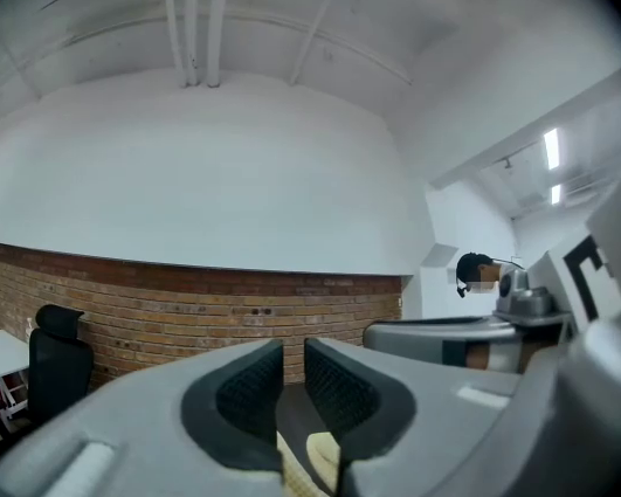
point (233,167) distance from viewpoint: 90.9 cm.
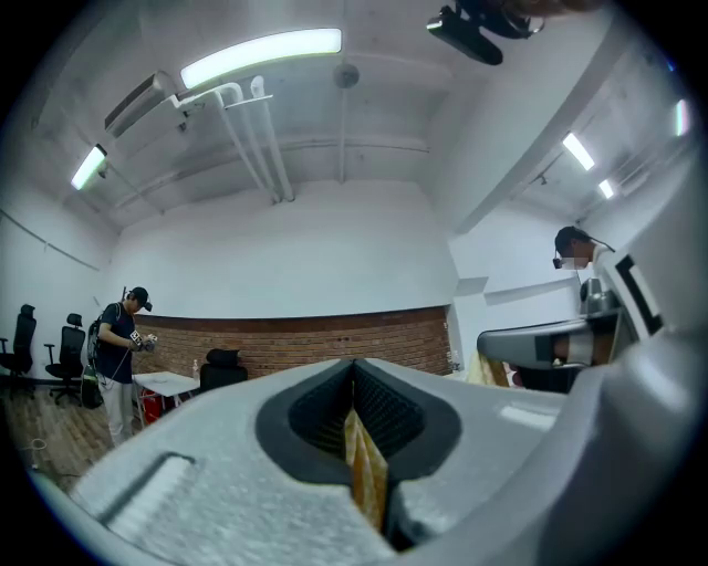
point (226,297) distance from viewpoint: 144.3 cm.
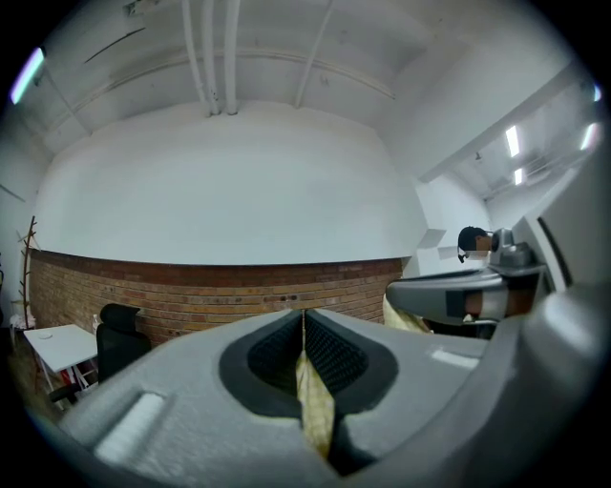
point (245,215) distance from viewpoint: 84.4 cm.
